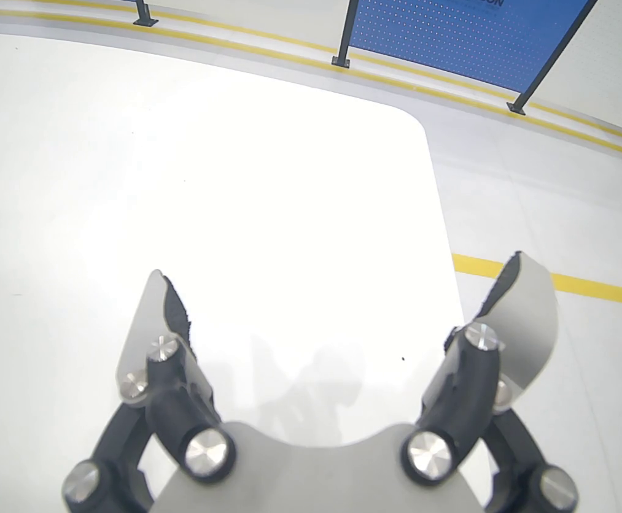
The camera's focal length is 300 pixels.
the surface at (x=256, y=28) distance to camera: 2.178 metres
distance from the surface at (x=227, y=23) to the surface at (x=134, y=287): 2.714 metres
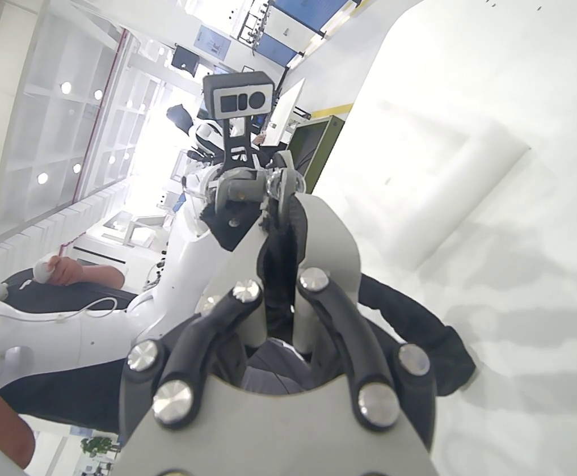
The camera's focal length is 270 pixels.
the surface at (x=159, y=72) distance to camera: 4.635 metres
distance from the surface at (x=465, y=168) to the surface at (x=355, y=158): 0.260 metres
